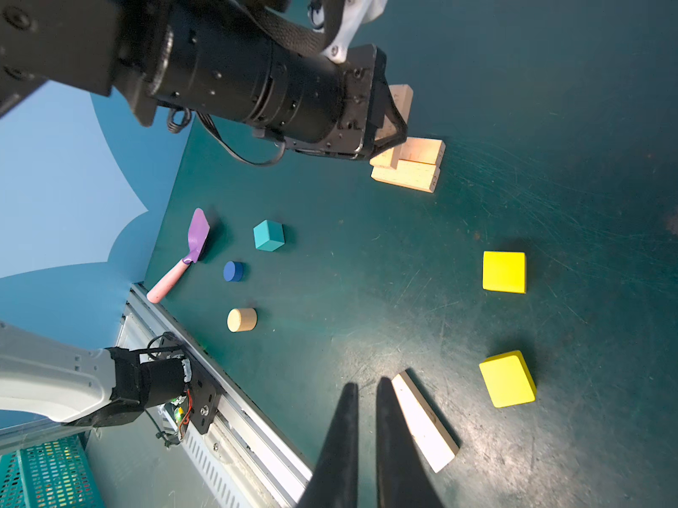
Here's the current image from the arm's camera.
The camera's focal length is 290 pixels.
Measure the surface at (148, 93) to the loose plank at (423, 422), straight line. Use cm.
29.8
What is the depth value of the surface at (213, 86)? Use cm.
13.5
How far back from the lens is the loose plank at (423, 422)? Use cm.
26.4
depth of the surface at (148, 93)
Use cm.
13.4
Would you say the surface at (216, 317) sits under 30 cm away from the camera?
no
